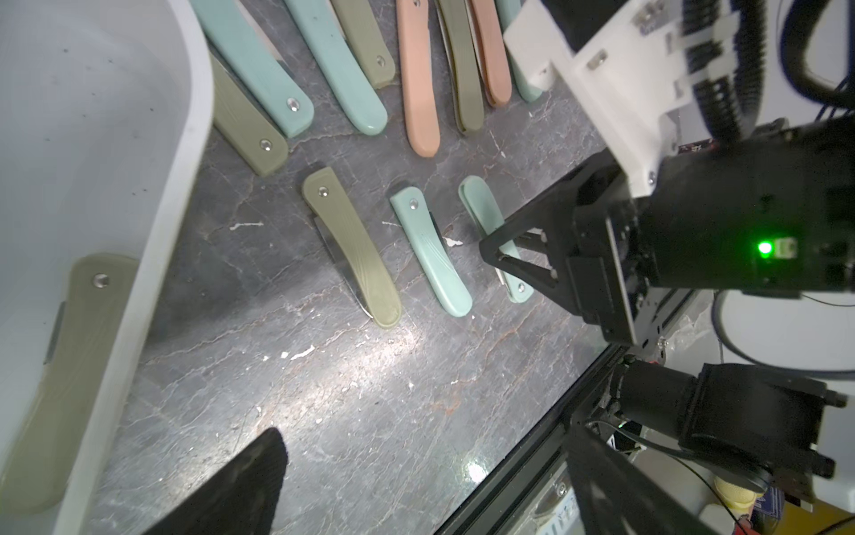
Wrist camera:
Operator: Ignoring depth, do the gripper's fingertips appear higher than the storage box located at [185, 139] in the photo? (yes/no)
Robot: no
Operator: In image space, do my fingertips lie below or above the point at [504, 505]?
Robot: above
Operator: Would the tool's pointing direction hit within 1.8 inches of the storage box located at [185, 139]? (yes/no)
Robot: no
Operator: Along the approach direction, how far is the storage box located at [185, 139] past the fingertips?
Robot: about 3.9 centimeters
